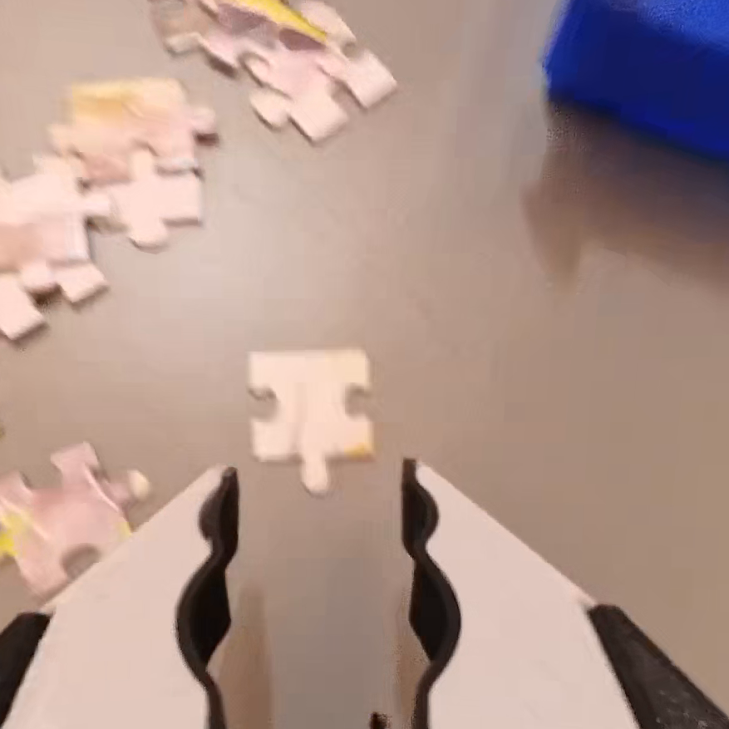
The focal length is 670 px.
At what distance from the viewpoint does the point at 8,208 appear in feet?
0.674

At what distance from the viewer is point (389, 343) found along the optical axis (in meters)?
0.208

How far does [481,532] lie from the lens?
106 millimetres

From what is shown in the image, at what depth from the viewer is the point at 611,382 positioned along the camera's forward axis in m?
0.213

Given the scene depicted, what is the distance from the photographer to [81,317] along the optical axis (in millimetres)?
199

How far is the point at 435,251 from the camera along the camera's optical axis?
8.74 inches

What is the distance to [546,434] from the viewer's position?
0.204 metres

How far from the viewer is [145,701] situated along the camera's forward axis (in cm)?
7.0

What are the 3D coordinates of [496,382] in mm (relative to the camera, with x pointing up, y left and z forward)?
(-9, -39, 208)

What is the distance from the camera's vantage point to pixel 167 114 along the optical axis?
22.5 centimetres
